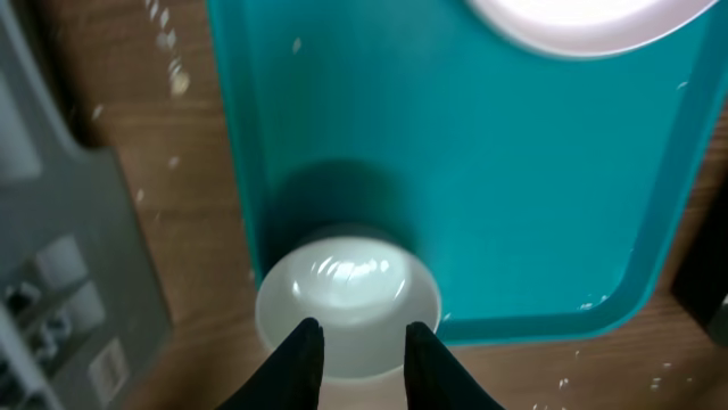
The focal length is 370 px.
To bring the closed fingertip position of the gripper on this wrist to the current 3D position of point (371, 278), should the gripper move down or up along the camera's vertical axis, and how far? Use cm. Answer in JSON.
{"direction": "down", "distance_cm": 2.1}

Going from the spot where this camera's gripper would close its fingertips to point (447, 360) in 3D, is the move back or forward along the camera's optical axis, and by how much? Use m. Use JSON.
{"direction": "back", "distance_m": 0.024}

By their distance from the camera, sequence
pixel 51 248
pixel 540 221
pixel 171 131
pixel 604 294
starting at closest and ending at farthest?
pixel 51 248 → pixel 171 131 → pixel 540 221 → pixel 604 294

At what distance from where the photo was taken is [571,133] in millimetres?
244

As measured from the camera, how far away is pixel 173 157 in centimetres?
24.3

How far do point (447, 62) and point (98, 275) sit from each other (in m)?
0.247

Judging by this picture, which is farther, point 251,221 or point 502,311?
point 502,311

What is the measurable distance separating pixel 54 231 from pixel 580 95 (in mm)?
315

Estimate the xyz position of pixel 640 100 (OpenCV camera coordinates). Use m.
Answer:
(0.178, -0.068, 0.236)

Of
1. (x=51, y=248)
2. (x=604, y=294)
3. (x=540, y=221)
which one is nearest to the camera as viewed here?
(x=51, y=248)

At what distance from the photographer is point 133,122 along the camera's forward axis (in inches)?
9.14

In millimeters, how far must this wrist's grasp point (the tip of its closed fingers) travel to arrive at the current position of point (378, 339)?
199

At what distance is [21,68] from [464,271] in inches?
11.52

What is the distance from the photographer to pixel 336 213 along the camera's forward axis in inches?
10.28

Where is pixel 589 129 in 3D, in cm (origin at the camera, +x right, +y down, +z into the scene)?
(14.9, -5.0, 24.3)

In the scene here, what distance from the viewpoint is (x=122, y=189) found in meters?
0.246

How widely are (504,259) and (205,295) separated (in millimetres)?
235

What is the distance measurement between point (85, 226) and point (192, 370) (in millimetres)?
173

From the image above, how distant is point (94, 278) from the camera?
0.722ft

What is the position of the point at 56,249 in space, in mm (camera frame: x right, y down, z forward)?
(-164, 24, 194)

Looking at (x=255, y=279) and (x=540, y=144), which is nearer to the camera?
(x=540, y=144)

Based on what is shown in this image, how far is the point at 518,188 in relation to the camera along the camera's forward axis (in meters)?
0.259

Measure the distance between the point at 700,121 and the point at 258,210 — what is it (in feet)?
0.961

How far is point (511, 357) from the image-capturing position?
33.1 cm

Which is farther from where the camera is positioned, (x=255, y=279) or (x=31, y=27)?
(x=255, y=279)

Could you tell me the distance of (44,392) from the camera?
18.5 centimetres

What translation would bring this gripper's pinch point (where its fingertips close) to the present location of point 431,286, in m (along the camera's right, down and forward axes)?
(0.042, 0.017, 0.135)
